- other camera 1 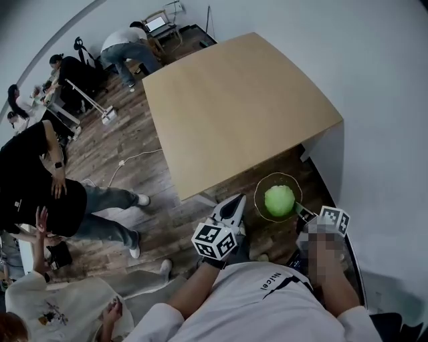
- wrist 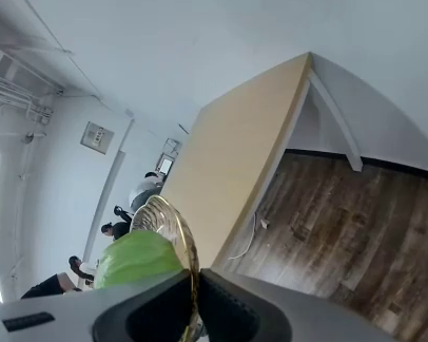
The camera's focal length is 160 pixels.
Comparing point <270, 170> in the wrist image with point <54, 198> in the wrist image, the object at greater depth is point <54, 198> in the wrist image.
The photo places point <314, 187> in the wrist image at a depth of 0.97 m.
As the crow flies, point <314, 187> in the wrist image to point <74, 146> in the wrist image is 3.74 m.
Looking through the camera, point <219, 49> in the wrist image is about 0.63 m away.
